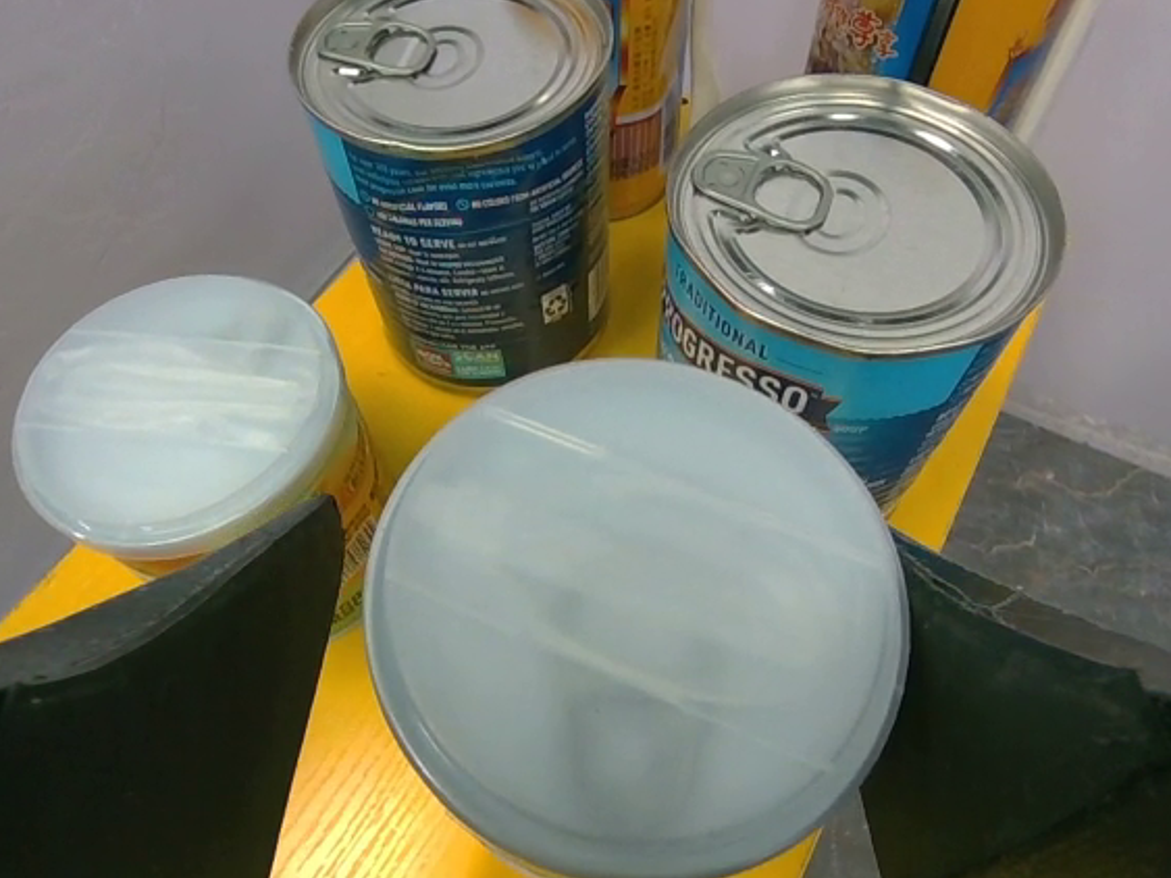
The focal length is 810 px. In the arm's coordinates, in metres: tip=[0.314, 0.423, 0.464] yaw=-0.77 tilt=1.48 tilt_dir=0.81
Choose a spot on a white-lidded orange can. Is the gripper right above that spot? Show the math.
White-lidded orange can: at (633, 627)
Where the gripper would land: (570, 522)
Offset right in the picture ≈ 0.009 m
Offset up in the picture ≈ -0.034 m
Picture right, in the arm's axes = (cos(yaw), sin(yaw)) = (cos(-0.77), sin(-0.77)) = (0.718, -0.696)
Picture up, in the arm's axes = (-sin(yaw), cos(yaw)) = (0.696, 0.718)
Move = offset right × picture right + offset up × picture up = 0.009 × (0.718, -0.696) + (-0.034) × (0.696, 0.718) = (-0.017, -0.031) m
Goal = tip + move = (0.314, 0.423) + (-0.017, -0.031) = (0.297, 0.392) m
Distance to move = √((-0.017)² + (-0.031)²) = 0.035 m
Lined up (within 0.02 m)? 0.035 ≥ 0.02, so no
